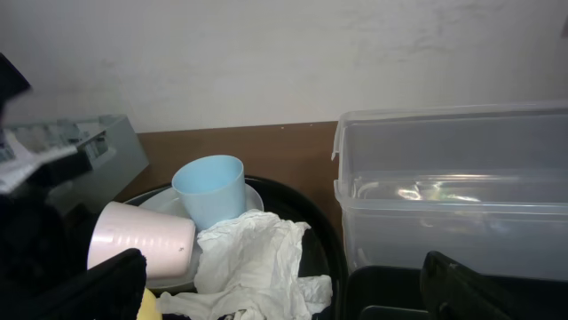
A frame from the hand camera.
On which side of the gripper does the plate @ (164, 204) appear in the picture, right or left?
left
In the frame, is the blue cup right or left of the jaws?
left
do the fingertips overshoot the blue cup when the gripper goes 10 centimetres forward? Yes or no?
no
